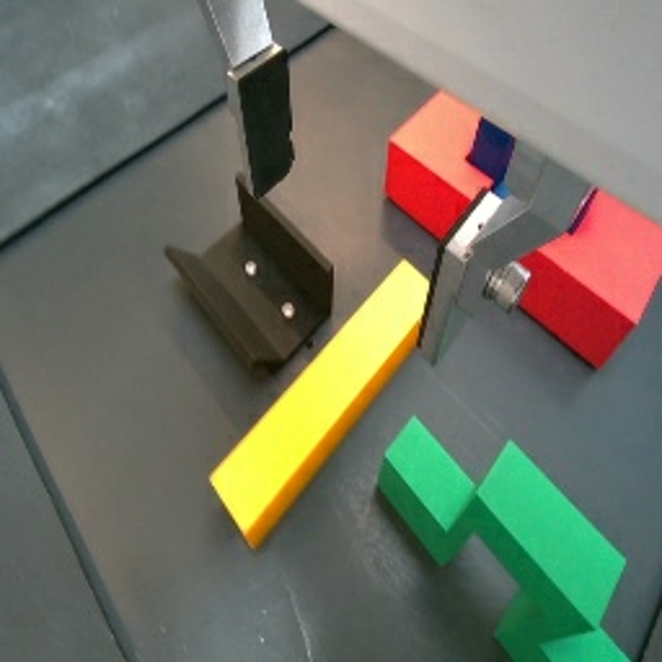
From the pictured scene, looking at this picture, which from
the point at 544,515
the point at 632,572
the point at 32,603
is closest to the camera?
the point at 544,515

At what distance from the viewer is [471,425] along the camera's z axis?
314 mm

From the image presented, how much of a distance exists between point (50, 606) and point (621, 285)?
0.42m

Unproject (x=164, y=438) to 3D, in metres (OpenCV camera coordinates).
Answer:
(-0.123, 0.062, 0.310)

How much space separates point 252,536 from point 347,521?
2.70 inches

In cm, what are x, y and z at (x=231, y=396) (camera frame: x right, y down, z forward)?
(-7.4, 4.0, 32.5)

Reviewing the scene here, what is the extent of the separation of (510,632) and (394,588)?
0.07 meters

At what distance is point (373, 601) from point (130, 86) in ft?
1.47

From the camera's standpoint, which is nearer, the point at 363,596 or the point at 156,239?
the point at 363,596

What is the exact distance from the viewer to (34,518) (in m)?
0.27

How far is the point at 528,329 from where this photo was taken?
1.152 ft

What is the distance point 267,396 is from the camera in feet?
1.07

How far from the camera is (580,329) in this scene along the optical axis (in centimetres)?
32.3

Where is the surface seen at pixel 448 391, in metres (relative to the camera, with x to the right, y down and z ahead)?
(0.101, 0.037, 0.327)

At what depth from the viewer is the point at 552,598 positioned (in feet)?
0.60

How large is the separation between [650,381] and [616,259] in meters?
0.09

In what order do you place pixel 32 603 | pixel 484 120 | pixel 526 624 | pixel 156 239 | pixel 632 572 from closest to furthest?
pixel 526 624, pixel 32 603, pixel 632 572, pixel 484 120, pixel 156 239

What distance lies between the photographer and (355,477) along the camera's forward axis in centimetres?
29.7

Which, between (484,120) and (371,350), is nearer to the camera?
(371,350)

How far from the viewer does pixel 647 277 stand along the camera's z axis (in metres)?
0.30

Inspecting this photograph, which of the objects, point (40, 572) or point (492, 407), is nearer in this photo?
point (40, 572)

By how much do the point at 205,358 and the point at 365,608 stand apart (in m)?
0.19

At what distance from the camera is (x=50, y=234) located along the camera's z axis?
0.40 meters
